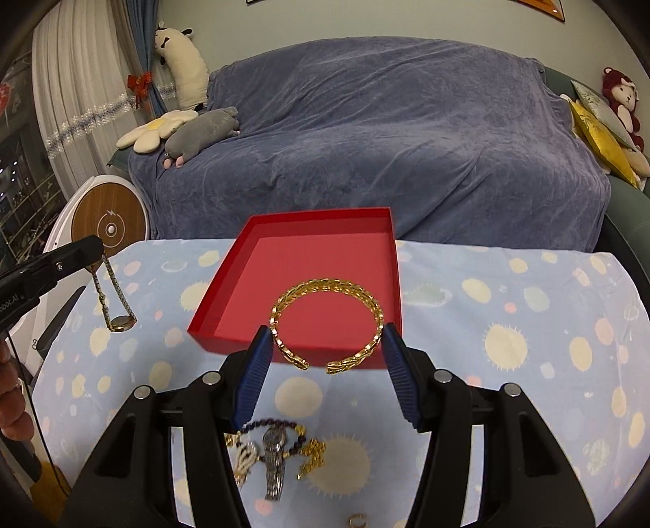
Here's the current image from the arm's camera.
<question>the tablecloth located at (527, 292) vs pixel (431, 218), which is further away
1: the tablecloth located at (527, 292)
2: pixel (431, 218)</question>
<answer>2: pixel (431, 218)</answer>
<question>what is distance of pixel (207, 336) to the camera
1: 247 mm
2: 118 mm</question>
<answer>1: 247 mm</answer>
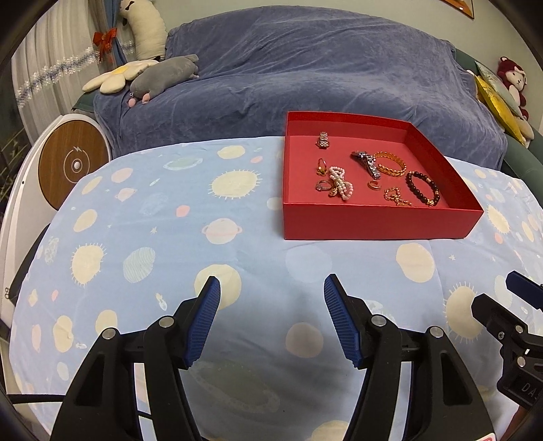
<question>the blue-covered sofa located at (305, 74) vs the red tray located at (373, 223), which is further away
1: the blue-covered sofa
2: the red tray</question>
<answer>1: the blue-covered sofa</answer>
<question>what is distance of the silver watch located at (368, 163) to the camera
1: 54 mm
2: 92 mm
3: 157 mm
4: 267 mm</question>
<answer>4: 267 mm</answer>
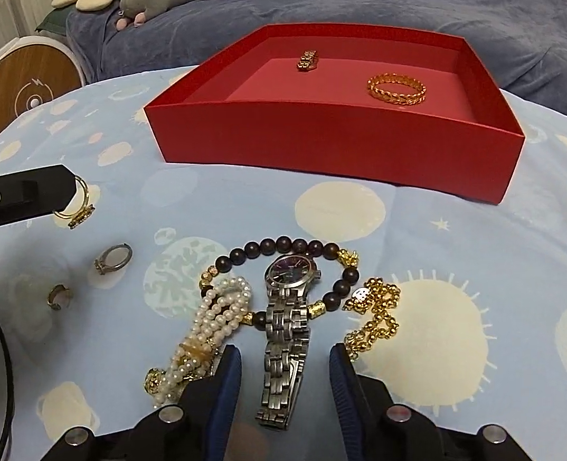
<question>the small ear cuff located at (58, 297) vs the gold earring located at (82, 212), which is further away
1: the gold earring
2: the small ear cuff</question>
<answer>1: the gold earring</answer>
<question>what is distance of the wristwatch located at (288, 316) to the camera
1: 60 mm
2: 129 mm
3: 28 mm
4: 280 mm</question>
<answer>2: 129 mm</answer>
